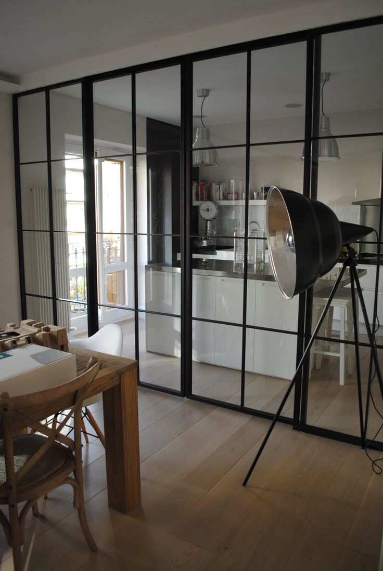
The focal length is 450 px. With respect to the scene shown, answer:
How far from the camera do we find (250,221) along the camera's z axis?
2922mm

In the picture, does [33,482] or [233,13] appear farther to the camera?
[233,13]

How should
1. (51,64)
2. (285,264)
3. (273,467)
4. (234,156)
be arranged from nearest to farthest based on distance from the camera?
(285,264)
(273,467)
(234,156)
(51,64)

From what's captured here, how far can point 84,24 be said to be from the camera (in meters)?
2.73

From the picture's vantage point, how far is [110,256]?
11.8 ft

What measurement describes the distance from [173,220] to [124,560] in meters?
2.16

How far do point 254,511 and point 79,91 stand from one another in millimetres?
3210

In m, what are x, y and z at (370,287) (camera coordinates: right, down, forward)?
(1.02, 0.01, 2.53)

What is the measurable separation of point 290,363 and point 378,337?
24.1 inches

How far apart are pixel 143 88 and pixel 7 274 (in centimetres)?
208

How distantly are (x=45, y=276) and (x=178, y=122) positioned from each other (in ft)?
6.13

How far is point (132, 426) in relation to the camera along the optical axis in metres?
2.06

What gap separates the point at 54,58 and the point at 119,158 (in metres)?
0.91

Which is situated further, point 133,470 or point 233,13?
point 233,13

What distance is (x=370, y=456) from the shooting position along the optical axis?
2588mm

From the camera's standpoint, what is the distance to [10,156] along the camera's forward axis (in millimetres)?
4023

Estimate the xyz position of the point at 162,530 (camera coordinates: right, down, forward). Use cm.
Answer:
(-13, 109, 198)

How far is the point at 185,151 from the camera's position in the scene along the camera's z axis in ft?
10.2

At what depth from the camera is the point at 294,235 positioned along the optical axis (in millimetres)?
1616

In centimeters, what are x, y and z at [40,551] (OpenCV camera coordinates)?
(-63, 111, 186)

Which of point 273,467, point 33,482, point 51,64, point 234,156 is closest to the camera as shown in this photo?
point 33,482

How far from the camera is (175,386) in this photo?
3443mm

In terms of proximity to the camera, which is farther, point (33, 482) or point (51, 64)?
point (51, 64)
